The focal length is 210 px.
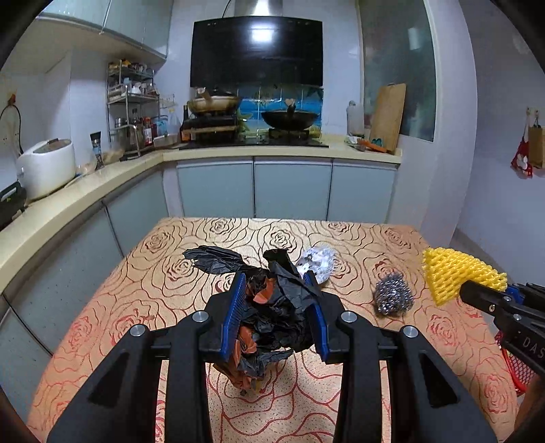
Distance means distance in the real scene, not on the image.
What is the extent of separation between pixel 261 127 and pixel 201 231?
3.729ft

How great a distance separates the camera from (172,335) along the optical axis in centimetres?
6.2

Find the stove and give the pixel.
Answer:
[253,141]

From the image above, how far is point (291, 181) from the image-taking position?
954mm

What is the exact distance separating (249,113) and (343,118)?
2.203 ft

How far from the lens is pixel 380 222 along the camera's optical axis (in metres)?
1.092

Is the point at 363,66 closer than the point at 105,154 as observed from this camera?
No

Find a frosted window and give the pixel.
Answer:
(399,68)

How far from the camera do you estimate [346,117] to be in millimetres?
1312

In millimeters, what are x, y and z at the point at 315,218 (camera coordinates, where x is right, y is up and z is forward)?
(217, 42, 1050)

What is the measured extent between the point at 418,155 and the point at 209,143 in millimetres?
1021

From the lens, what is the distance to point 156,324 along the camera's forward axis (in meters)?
0.224

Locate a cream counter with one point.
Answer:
[84,191]

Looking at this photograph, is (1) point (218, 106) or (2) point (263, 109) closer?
(1) point (218, 106)

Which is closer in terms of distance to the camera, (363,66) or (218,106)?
(218,106)

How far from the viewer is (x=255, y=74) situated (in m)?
1.068

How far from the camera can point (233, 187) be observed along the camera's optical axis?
0.951 metres

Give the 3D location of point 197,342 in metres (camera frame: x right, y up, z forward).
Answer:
(-0.026, -0.040, 0.062)

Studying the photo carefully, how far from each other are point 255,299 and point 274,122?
108.6 centimetres

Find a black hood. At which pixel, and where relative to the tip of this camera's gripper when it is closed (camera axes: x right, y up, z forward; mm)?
(255, 51), offset (-102, 1129, 844)

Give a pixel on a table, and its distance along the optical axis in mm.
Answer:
[190, 273], 322 mm

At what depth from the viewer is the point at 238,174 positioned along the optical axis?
925 mm
